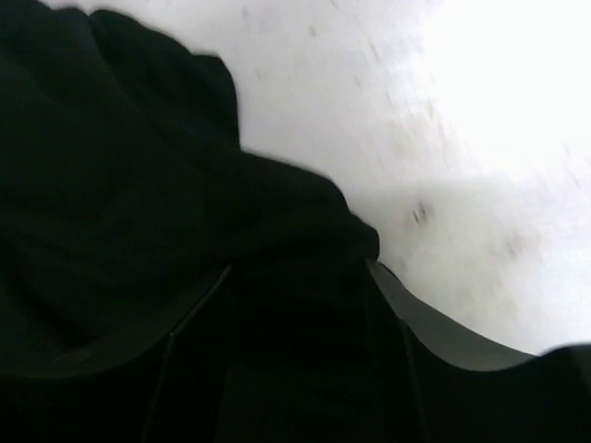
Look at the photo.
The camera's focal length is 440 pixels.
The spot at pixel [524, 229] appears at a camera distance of 143 millimetres.
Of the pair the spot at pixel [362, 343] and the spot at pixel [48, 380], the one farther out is the spot at pixel [362, 343].
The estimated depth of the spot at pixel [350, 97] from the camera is 153 millimetres.
